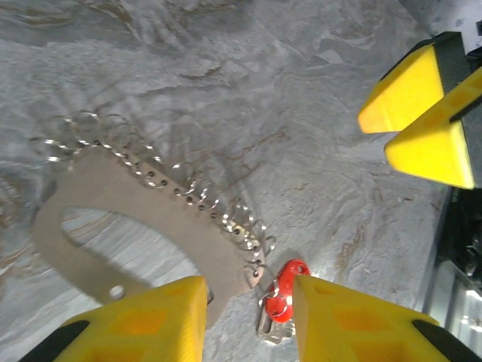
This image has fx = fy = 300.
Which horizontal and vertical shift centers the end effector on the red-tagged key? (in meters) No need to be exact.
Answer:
For a straight-on approach to the red-tagged key, shift the end effector 0.02 m right and 0.09 m down.
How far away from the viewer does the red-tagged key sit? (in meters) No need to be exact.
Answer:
The red-tagged key has a depth from the camera of 0.20 m.
